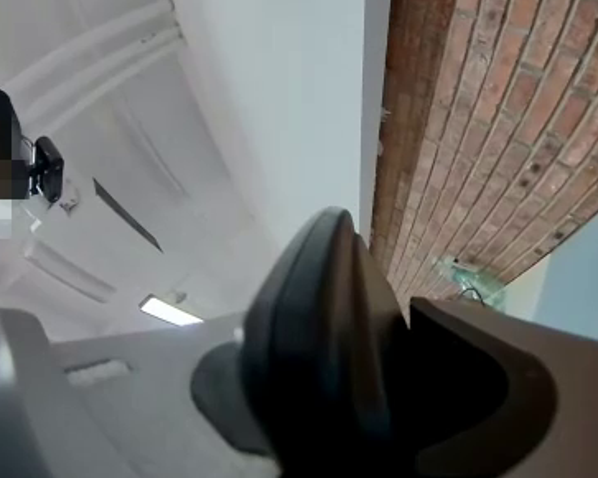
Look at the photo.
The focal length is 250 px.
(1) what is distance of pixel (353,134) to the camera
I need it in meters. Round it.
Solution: Roughly 0.64 meters from the viewpoint.
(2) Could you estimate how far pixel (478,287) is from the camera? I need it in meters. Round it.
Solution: It's roughly 0.75 meters from the lens.
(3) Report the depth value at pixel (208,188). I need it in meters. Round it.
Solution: Somewhere near 2.44 meters.
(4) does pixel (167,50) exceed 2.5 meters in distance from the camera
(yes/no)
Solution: no
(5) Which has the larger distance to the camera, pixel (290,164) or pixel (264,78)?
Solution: Pixel (290,164) is further.
